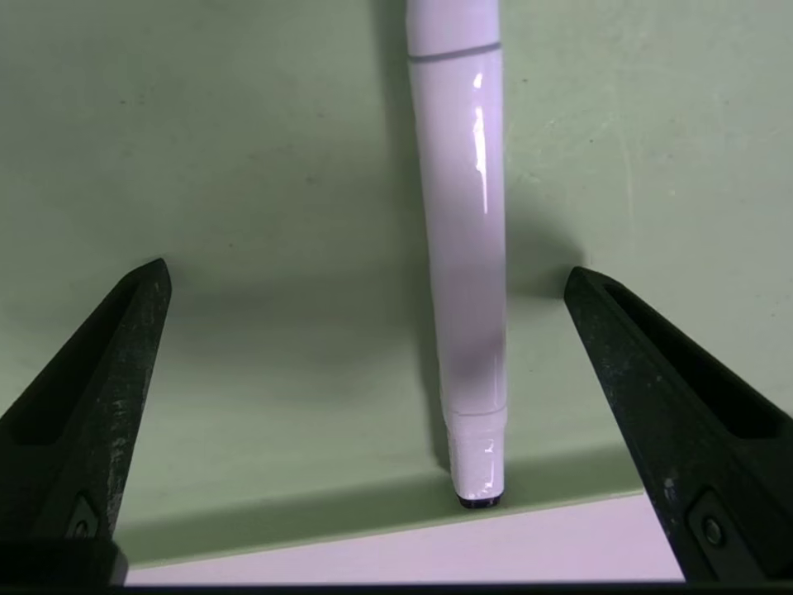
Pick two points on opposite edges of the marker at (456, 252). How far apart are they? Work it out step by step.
Actual size: about 1.5 cm
Edges: (429, 254), (505, 250)
Apparent size = sqrt((505 - 429)^2 + (254 - 250)^2) = 76 px
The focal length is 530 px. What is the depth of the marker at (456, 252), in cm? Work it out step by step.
Distance from the camera = focal length * actual size / apparent size = 530 * 1.5 / 76 = 10.5 cm
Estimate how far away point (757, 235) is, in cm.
12.0
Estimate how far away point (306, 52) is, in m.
0.10
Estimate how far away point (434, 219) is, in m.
0.10
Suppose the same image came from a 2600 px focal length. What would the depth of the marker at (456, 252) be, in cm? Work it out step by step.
Distance from the camera = focal length * actual size / apparent size = 2600 * 1.5 / 76 = 51.3 cm
